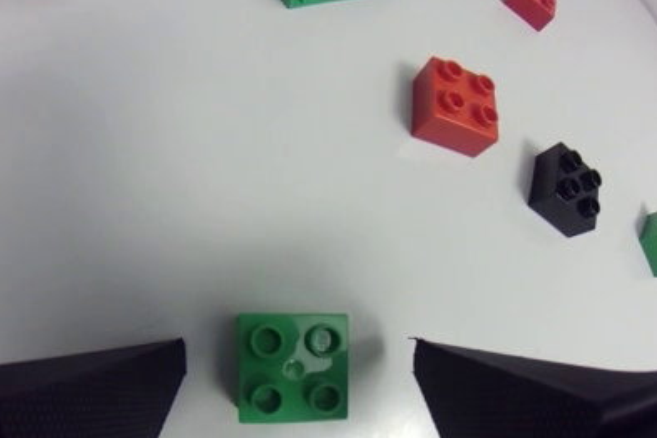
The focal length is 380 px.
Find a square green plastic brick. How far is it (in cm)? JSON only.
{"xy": [291, 345], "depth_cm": 10.2}
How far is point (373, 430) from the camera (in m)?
0.121
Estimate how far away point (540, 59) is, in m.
0.181
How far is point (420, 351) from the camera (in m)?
0.106
